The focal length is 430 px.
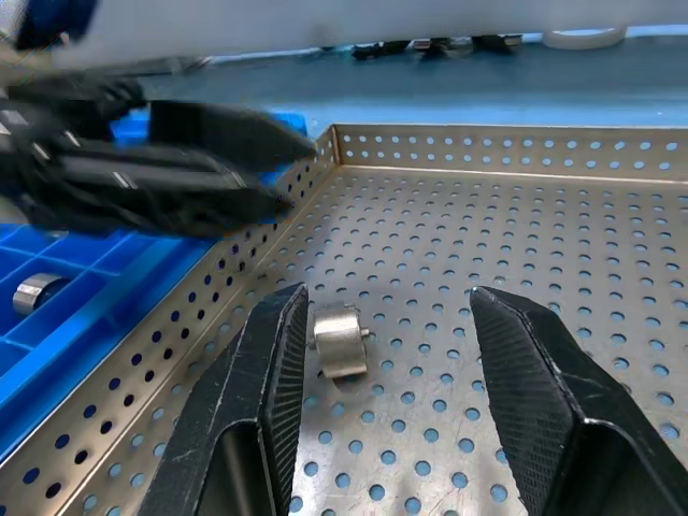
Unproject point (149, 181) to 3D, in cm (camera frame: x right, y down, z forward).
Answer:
(-5.7, -2.4, 12.6)

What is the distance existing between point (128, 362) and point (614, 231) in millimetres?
286

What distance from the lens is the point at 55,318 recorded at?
0.228m

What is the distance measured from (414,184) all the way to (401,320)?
145 millimetres

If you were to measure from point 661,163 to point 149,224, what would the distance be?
326 millimetres

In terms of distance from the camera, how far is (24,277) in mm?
260

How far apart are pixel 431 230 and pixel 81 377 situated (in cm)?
21.8

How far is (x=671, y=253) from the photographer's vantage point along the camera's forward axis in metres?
0.237

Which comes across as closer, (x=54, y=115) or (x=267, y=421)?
(x=267, y=421)

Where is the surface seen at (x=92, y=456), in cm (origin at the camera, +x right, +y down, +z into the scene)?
(-11.2, 8.8, 18.9)

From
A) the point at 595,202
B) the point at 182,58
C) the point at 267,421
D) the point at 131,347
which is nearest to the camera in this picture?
the point at 267,421

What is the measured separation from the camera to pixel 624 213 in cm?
27.0

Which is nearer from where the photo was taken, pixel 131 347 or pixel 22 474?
pixel 22 474

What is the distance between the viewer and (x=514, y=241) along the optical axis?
0.266 meters

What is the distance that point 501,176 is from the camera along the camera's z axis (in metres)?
0.327

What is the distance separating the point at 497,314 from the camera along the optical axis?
0.089m

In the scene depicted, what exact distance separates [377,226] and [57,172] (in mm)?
210

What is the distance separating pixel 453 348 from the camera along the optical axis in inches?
8.36

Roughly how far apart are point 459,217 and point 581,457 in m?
0.246

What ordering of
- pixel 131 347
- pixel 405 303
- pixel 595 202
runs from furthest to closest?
pixel 595 202 > pixel 405 303 > pixel 131 347

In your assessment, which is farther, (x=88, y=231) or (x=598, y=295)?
(x=598, y=295)

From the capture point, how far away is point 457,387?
0.196 m

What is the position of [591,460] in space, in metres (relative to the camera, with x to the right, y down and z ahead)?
(0.036, 0.029, 0.060)
